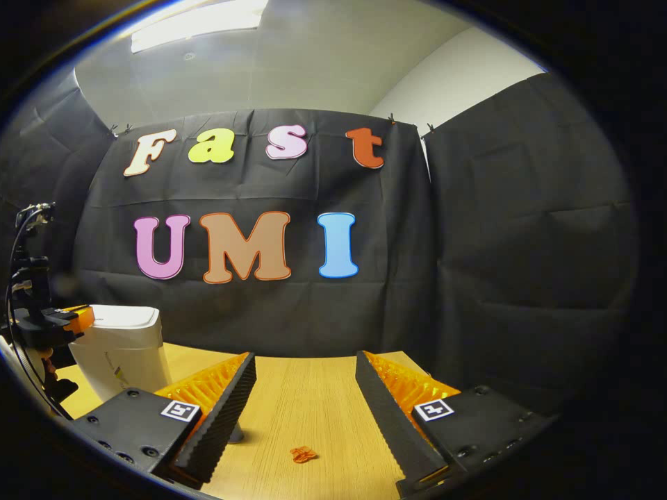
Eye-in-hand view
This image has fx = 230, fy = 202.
the surface at (256, 239) to the surface at (152, 260) dist ... 0.471 meters
distance camera to the surface at (112, 260) ... 0.661 meters
estimated 3D distance, the surface at (112, 260) to the surface at (304, 414) ... 1.048 meters
